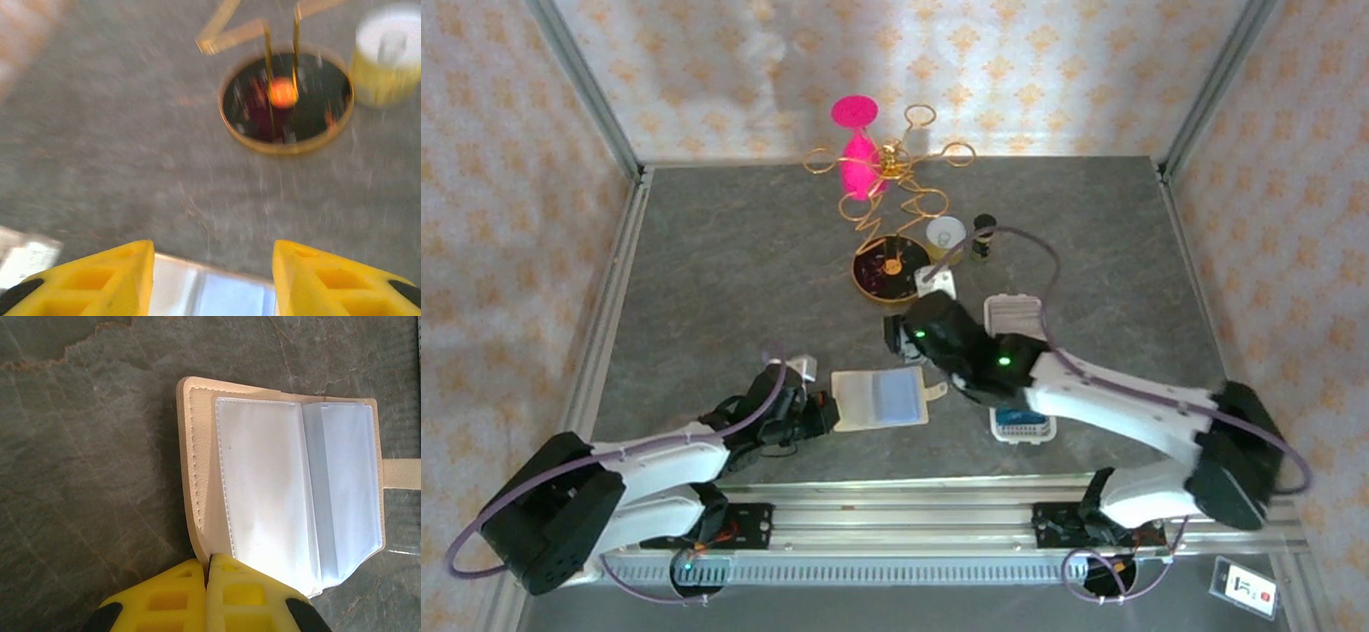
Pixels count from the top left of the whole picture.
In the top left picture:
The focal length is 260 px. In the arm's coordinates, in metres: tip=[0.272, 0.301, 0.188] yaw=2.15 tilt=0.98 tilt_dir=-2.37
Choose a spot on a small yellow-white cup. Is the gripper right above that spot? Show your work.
Small yellow-white cup: pixel (388, 56)
Going straight down, the gripper lands at: (264, 277)
Error right in the picture: about 0.144 m
Error up in the picture: about 0.190 m
Picture right, in the arm's axes = (cos(yaw), sin(yaw)) = (cos(2.15), sin(2.15)) = (-0.547, 0.837)
Picture up, in the arm's axes = (-sin(yaw), cos(yaw)) = (-0.837, -0.547)
Move = error right * picture right + error up * picture up = 0.144 * (-0.547, 0.837) + 0.190 * (-0.837, -0.547) = (-0.238, 0.017) m
Target = tip + move = (0.272, 0.301) + (-0.238, 0.017) = (0.034, 0.318) m
Distance to move = sqrt((-0.238)^2 + 0.017^2) = 0.239 m
Lined up (within 0.02 m)? 0.239 >= 0.02, so no
